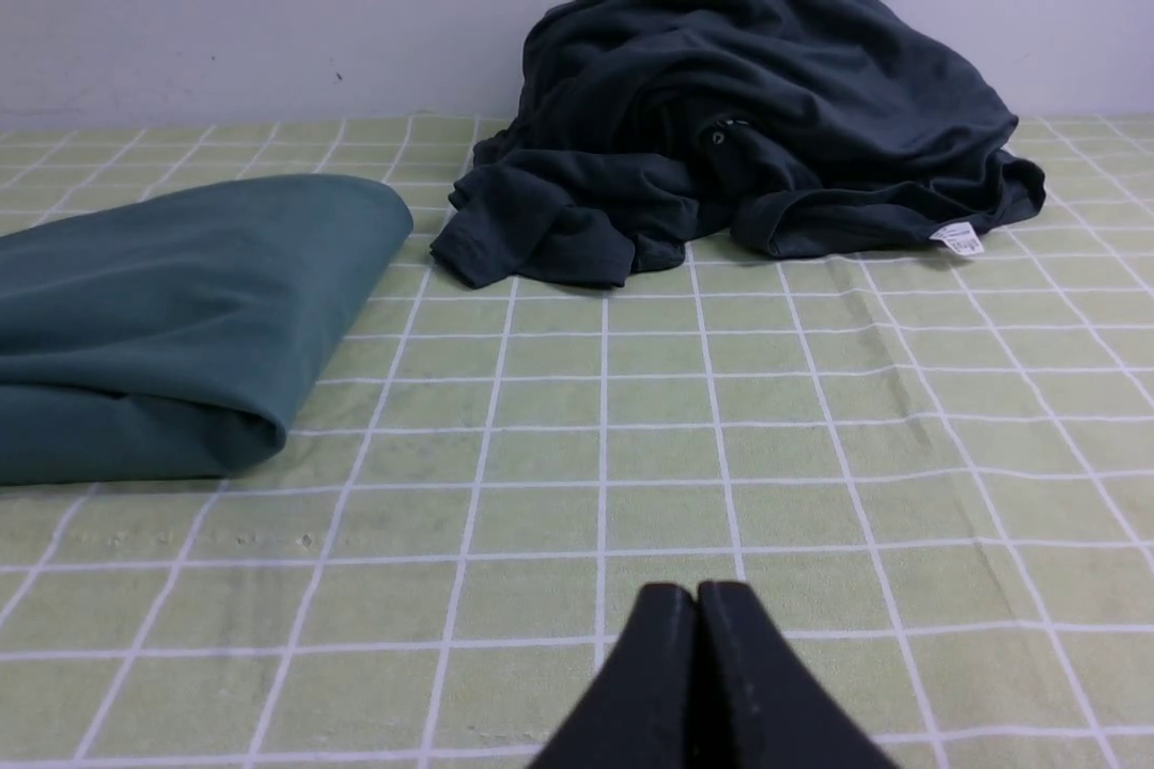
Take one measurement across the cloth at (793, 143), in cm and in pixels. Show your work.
Physical size ≈ 31.3 cm
Edges: (480, 143), (1003, 143)
Size in the image = 1003 - 480 = 523 px
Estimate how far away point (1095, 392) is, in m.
0.398
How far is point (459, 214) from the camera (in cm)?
49.3
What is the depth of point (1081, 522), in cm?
33.3
